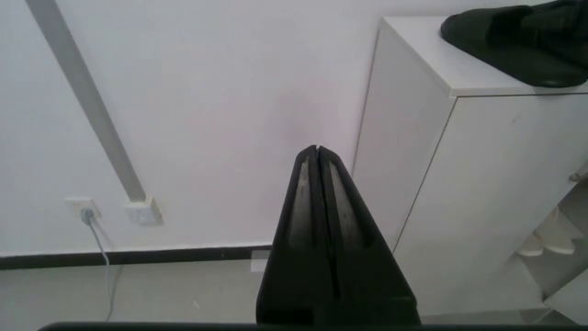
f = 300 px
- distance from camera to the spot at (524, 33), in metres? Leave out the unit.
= 0.410
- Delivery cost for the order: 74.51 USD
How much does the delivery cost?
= The delivery costs 74.51 USD.
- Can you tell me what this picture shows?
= A dark gripper points into a room with a white wall, a white cabinet with a dark item on top, and a cable plugged in near the floor.
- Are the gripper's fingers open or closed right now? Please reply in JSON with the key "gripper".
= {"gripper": "closed"}
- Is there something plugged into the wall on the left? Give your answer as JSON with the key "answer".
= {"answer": "yes"}
